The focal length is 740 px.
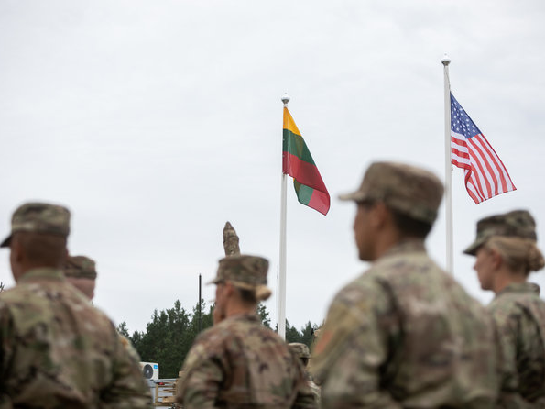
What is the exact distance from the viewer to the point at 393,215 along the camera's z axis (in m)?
3.25

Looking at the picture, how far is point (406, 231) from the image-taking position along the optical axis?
326 cm

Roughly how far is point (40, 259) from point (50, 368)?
61cm

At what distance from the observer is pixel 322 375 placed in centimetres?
295

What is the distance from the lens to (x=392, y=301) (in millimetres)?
2991

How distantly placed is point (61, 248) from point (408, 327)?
81.9 inches

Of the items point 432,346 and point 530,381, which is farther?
point 530,381

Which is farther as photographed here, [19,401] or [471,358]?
[19,401]

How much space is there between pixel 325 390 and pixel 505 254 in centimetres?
236

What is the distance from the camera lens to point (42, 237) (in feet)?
13.3

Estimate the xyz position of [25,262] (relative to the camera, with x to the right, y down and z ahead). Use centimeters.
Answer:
(-134, 32, 402)

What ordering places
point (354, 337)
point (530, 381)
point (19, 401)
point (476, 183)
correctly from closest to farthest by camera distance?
point (354, 337) < point (19, 401) < point (530, 381) < point (476, 183)

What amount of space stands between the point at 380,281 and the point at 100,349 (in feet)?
5.84

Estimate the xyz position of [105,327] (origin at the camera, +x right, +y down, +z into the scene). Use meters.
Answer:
(-0.93, 0.69, 4.14)

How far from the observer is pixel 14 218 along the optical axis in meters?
4.09

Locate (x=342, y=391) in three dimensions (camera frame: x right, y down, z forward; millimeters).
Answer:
(268, 717, 2845)

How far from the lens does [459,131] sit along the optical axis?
15.5 m

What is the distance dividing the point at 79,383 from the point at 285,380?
1975 millimetres

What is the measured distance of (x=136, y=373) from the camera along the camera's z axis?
4392 millimetres

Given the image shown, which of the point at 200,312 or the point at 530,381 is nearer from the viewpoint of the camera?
the point at 530,381

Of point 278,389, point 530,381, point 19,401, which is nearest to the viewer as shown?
point 19,401

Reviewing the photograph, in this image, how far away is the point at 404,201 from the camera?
3.21 meters

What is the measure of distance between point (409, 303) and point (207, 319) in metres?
78.0
